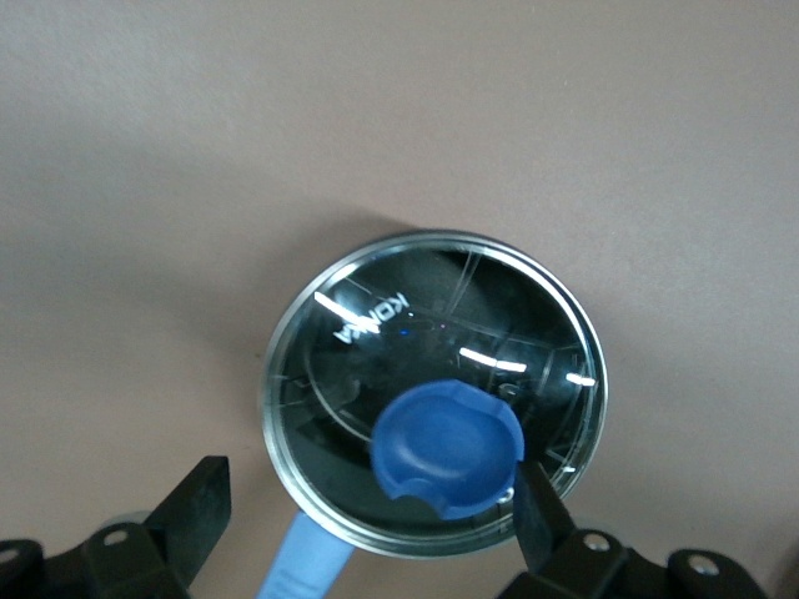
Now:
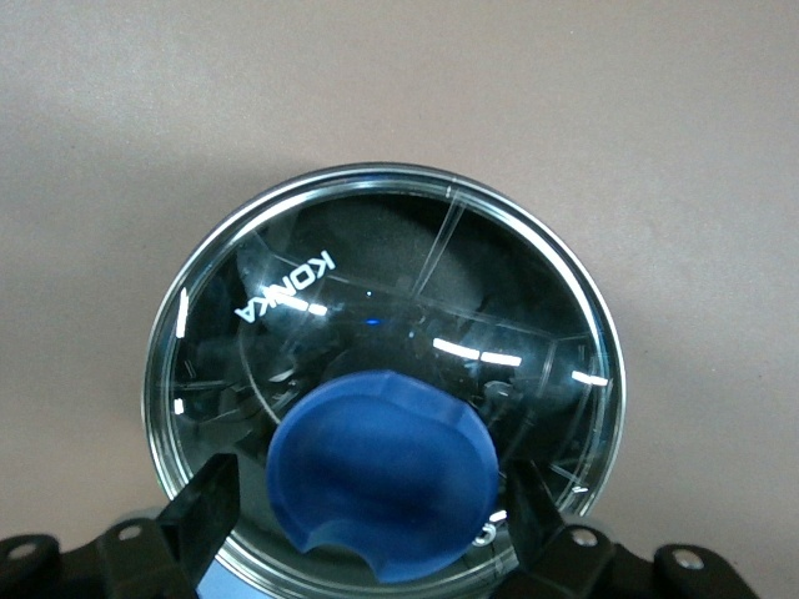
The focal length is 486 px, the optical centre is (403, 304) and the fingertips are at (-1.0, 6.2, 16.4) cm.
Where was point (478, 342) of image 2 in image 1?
[495, 353]
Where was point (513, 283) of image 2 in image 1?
[520, 307]
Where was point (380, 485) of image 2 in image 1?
[448, 456]
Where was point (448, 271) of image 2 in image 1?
[471, 296]
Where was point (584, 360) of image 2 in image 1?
[576, 365]
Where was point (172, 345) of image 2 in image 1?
[284, 356]
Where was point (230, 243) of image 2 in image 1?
[330, 286]
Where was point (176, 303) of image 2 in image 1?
[289, 328]
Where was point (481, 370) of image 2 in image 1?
[496, 374]
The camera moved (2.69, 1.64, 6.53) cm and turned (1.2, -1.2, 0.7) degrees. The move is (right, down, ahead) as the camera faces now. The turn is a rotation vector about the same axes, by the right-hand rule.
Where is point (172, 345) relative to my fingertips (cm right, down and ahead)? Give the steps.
Match in image 1: (284, 356)
Lens distortion: small
Without the rotation = (284, 356) rotated by (-1.2, 1.2, -0.7) degrees = (295, 367)
Parallax in x = 295 - 172 = 123 px
Pixels from centre = 295 - 403 = -108 px
Depth = (focal length · move right - pixels from centre · move ahead) / parallax = (486 · 2.69 - (-108) · 6.53) / 123 = (1307.34 - (-705.24)) / 123 = 2012.58 / 123 = 16.4 cm
Right of the camera = (x - centre x) · depth / focal length = (172 - 403) · 16.4 / 486 = -7.8 cm
Down from the camera = (y - centre y) · depth / focal length = (345 - 304) · 16.4 / 486 = 1.4 cm
From the fingertips = (right, down, depth) - fingertips = (-7.8, 1.4, 16.4) - (-1.0, 6.2, 16.4) = (-6.8, -4.8, 0.0) cm
Between the fingers? no
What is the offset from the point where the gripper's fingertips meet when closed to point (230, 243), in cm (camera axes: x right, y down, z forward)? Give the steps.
Match in image 1: (330, 286)
Lens distortion: small
Without the rotation = (330, 286) rotated by (-1.2, 1.2, -0.7) degrees = (340, 297)
Parallax in x = 340 - 230 = 110 px
Pixels from centre = 340 - 403 = -63 px
Depth = (focal length · move right - pixels from centre · move ahead) / parallax = (486 · 2.69 - (-63) · 6.53) / 110 = (1307.34 - (-411.39)) / 110 = 1718.73 / 110 = 15.6 cm
Right of the camera = (x - centre x) · depth / focal length = (230 - 403) · 15.6 / 486 = -5.6 cm
Down from the camera = (y - centre y) · depth / focal length = (243 - 304) · 15.6 / 486 = -2.0 cm
From the fingertips = (right, down, depth) - fingertips = (-5.6, -2.0, 15.6) - (-1.0, 6.2, 16.4) = (-4.6, -8.2, -0.8) cm
Between the fingers? no
